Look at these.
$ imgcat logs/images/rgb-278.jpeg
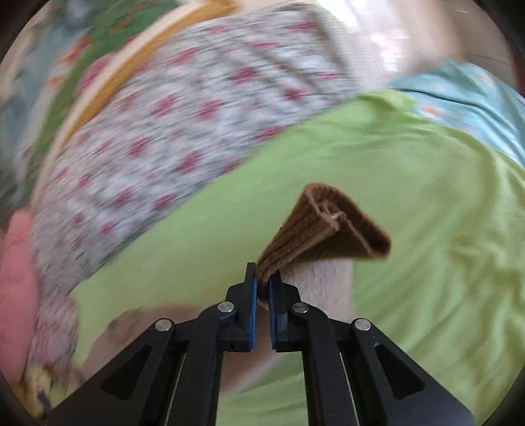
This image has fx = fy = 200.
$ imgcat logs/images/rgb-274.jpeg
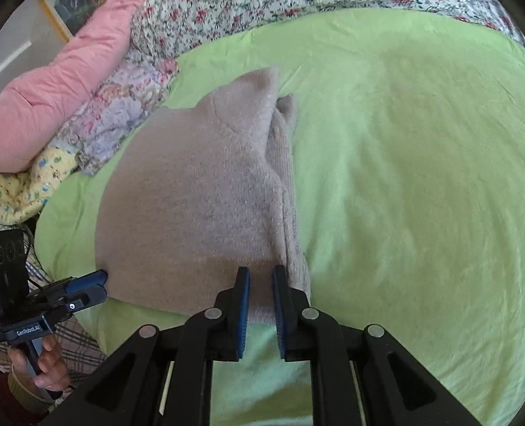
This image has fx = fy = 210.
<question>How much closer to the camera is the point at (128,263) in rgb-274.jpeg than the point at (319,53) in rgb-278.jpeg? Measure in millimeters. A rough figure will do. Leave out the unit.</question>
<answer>161</answer>
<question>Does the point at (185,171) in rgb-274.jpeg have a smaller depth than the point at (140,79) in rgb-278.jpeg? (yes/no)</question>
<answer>yes</answer>
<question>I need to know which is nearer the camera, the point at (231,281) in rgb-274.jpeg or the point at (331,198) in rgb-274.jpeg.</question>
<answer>point at (231,281) in rgb-274.jpeg</answer>
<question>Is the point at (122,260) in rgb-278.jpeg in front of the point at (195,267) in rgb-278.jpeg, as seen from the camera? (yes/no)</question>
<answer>no</answer>
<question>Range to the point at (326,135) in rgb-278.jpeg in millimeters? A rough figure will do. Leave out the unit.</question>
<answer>355</answer>
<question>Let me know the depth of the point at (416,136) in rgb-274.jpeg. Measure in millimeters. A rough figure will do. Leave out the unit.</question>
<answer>149</answer>
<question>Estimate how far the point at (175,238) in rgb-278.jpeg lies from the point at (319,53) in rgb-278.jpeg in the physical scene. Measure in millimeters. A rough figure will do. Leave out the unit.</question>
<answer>527</answer>
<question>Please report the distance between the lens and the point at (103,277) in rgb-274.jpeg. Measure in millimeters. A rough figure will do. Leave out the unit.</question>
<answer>157</answer>
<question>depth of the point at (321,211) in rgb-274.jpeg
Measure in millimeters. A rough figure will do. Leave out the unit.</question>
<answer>148</answer>
